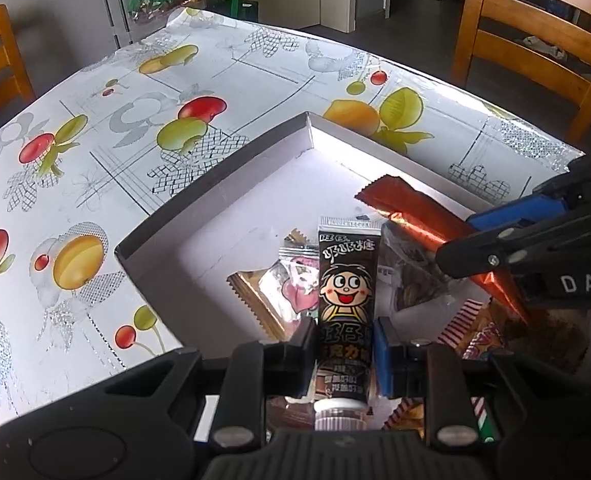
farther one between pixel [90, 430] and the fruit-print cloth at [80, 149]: the fruit-print cloth at [80, 149]
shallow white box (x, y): [214, 185]
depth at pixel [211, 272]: 26.0 centimetres
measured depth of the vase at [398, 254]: can't see any vase
